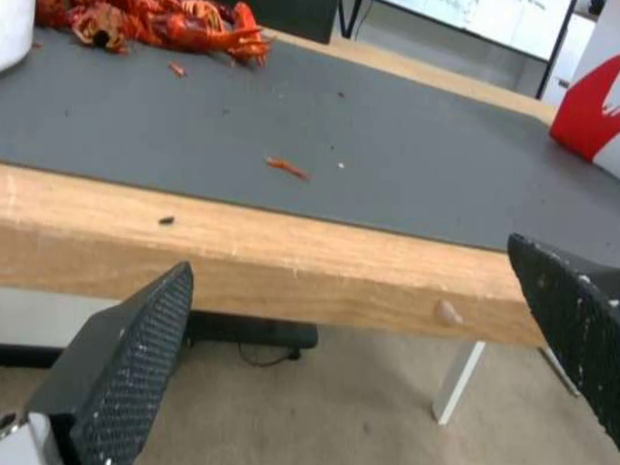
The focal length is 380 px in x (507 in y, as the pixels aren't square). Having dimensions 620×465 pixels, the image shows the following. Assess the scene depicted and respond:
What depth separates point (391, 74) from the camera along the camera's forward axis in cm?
55.8

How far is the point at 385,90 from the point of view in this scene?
0.452m

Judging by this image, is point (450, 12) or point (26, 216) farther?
point (450, 12)

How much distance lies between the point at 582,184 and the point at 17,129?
0.456m

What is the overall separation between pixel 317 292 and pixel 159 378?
0.076 metres

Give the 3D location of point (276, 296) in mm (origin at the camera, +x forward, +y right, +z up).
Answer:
(155, -13, -19)

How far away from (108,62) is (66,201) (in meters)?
0.151

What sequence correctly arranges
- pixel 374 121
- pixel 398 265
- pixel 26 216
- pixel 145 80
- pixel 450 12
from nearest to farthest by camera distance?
1. pixel 26 216
2. pixel 398 265
3. pixel 145 80
4. pixel 374 121
5. pixel 450 12

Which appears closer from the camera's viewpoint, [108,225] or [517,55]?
[108,225]

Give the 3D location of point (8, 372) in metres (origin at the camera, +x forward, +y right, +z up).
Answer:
(0.943, -0.748, -0.260)

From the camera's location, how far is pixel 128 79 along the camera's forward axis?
0.248 m

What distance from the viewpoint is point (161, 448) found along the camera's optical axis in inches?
35.26

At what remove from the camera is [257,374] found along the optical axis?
3.652ft

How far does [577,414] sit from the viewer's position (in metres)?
1.371

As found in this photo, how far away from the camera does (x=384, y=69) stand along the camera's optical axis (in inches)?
23.55

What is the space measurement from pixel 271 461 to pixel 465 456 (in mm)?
580

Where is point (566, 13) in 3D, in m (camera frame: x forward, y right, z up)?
(2.631, 1.833, 1.172)

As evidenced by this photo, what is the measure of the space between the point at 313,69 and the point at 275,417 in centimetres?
79.5

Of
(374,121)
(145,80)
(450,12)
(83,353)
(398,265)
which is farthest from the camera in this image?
(450,12)

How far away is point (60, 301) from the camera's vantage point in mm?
920

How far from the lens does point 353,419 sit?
3.576 ft

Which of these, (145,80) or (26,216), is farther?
(145,80)

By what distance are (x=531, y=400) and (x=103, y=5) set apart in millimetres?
1551
